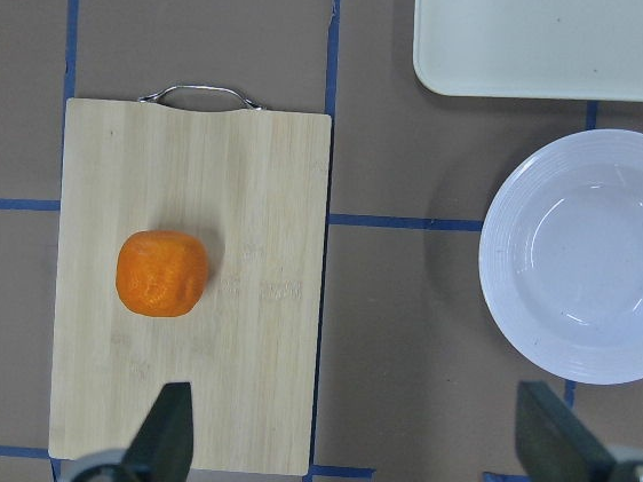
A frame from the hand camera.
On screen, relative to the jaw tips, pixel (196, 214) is higher.
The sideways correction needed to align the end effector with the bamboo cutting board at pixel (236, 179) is 8 cm to the left.
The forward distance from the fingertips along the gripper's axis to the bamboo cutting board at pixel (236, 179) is 33 cm.
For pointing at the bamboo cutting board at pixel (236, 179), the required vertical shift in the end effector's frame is up.
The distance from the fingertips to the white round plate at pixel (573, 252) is 40 cm.
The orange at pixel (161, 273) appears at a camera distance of 42 cm.
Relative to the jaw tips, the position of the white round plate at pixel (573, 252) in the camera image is higher.
